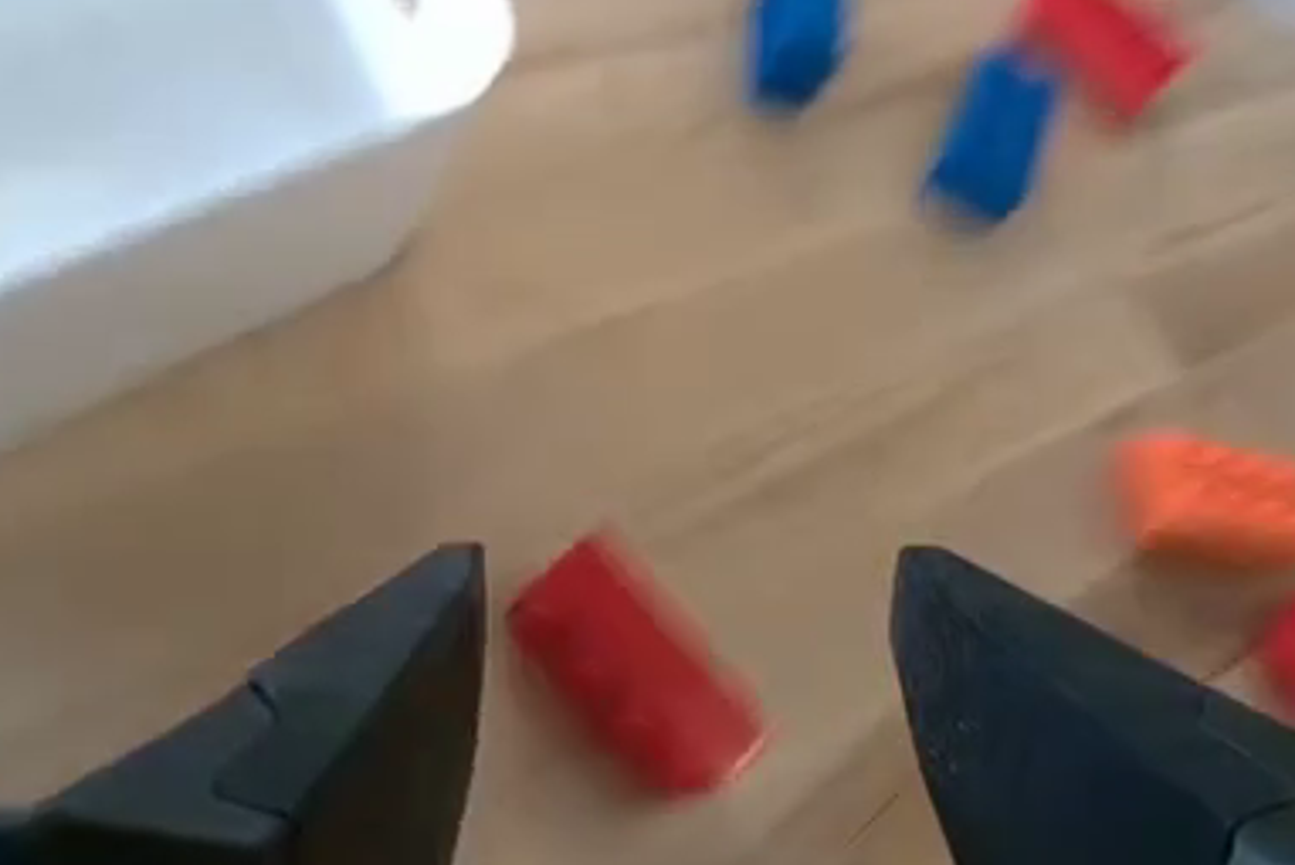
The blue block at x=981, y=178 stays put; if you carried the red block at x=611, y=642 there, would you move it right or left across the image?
right
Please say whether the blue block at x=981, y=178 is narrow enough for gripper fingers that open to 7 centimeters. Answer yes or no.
yes
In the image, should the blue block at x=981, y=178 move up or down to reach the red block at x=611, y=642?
down
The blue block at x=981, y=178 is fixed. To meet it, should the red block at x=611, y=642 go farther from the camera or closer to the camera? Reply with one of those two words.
farther
